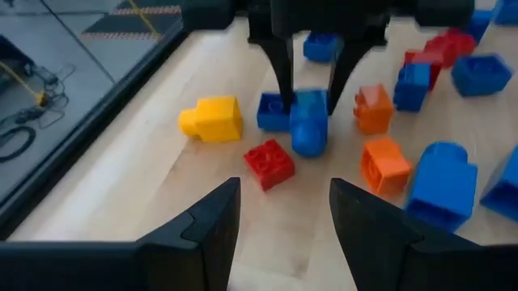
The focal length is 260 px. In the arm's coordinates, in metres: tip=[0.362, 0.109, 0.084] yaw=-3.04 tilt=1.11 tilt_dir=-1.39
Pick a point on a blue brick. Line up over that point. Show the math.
Blue brick: at (307, 121)
Going straight down, the gripper lands at: (297, 267)
Offset right in the picture ≈ 0.020 m
Offset up in the picture ≈ 0.100 m
Picture right, in the arm's axes = (cos(yaw), sin(yaw)) = (cos(-3.04), sin(-3.04)) = (-0.995, -0.101)
Picture up, in the arm's axes = (-sin(yaw), cos(yaw)) = (0.101, -0.995)
Move = offset right · picture right + offset up · picture up = 0.020 · (-0.995, -0.101) + 0.100 · (0.101, -0.995) = (-0.010, -0.102) m
Goal = tip + move = (0.362, 0.109) + (-0.010, -0.102) = (0.352, 0.007) m
Distance to move = √((-0.010)² + (-0.102)²) = 0.102 m
Lined up to begin with (within 0.02 m)? 0.102 ≥ 0.02, so no
